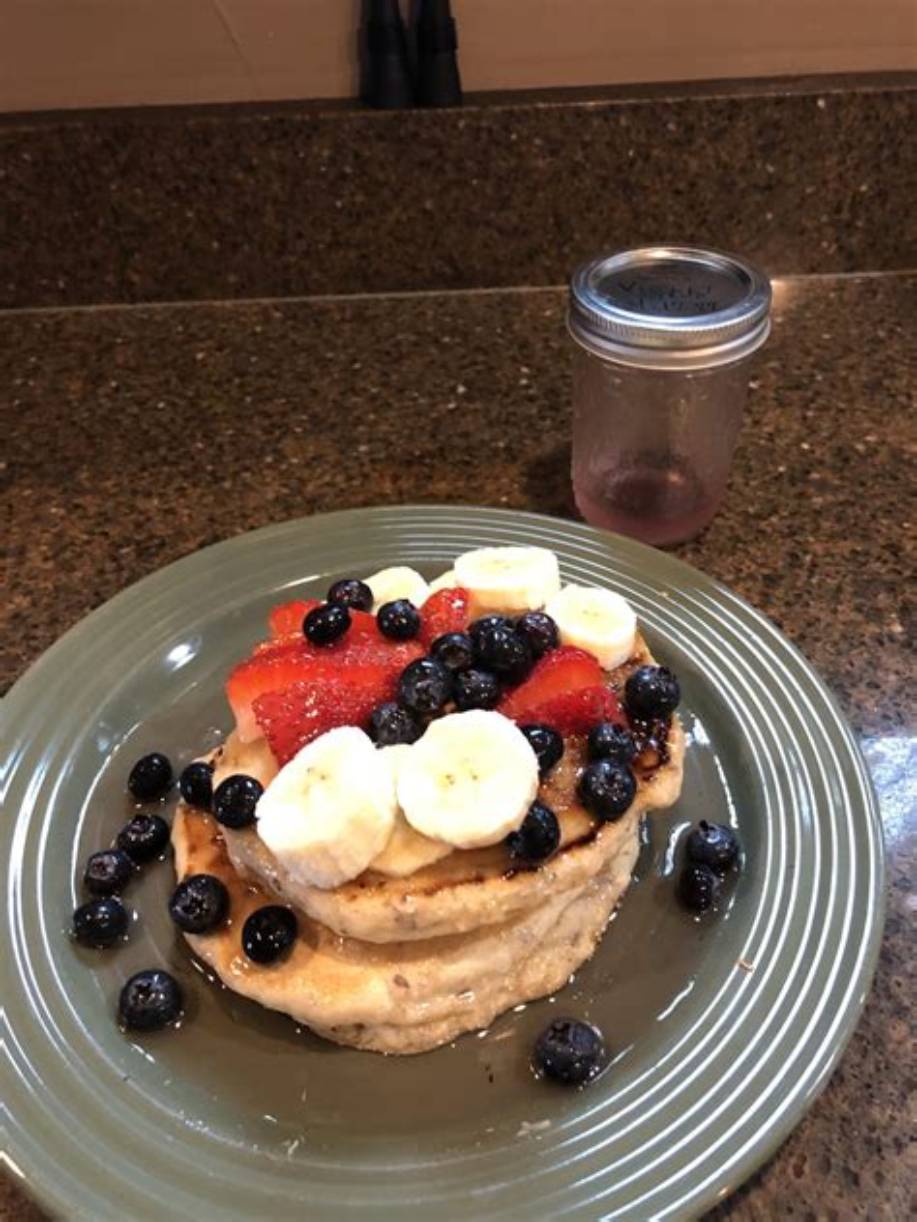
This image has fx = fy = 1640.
Q: What is the direct line distance between the banana slice located at (329, 809) and the pancake located at (428, 913)?
A: Approx. 3.8 centimetres
Q: Of the two, the point at (755, 901) and the mason jar located at (660, 385), which is closest to the camera?
A: The point at (755, 901)
Q: Of the point at (169, 482) and the banana slice located at (329, 809), which is a longer way from the camera?
A: The point at (169, 482)
Q: how far is it the point at (169, 482) to the strawberry slice located at (316, 666)
A: Approx. 19.1 centimetres
Q: Estimate the distance from the camera to the strawberry slice located at (316, 666).
A: Approx. 47.0 centimetres
